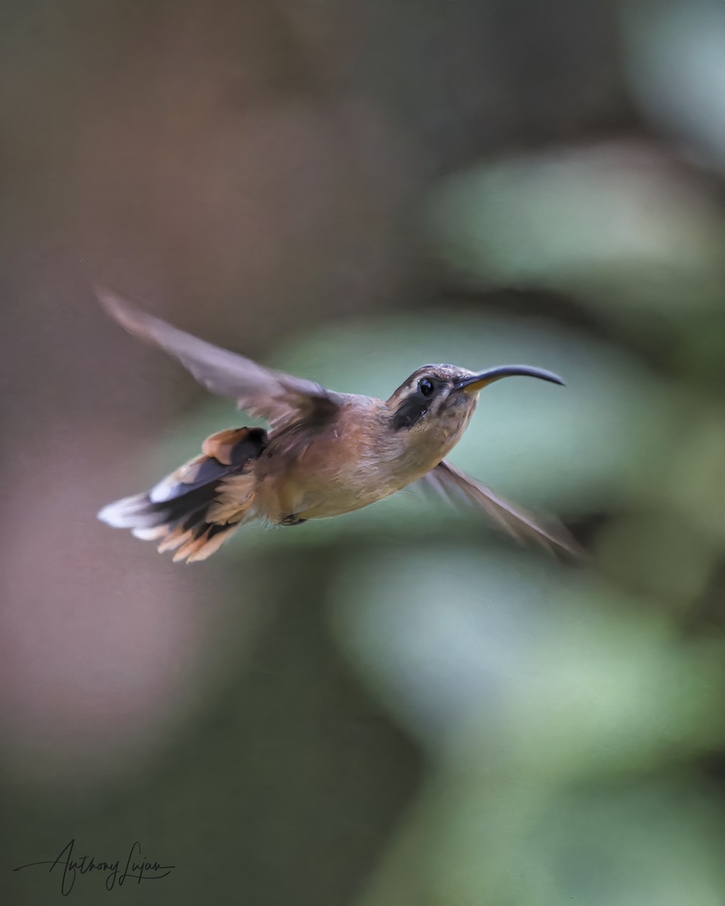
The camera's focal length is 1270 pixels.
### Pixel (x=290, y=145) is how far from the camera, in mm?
Pixel (x=290, y=145) sits about 453 millimetres away.

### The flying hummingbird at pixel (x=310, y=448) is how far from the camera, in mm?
The flying hummingbird at pixel (x=310, y=448) sits about 315 millimetres away.

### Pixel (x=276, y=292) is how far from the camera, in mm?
Pixel (x=276, y=292) sits about 438 millimetres away.

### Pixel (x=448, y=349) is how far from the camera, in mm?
Pixel (x=448, y=349) sits about 423 millimetres away.

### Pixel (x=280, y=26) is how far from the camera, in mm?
Pixel (x=280, y=26) sits about 453 millimetres away.

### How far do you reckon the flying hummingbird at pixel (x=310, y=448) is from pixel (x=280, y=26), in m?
My estimate is 0.206 metres.

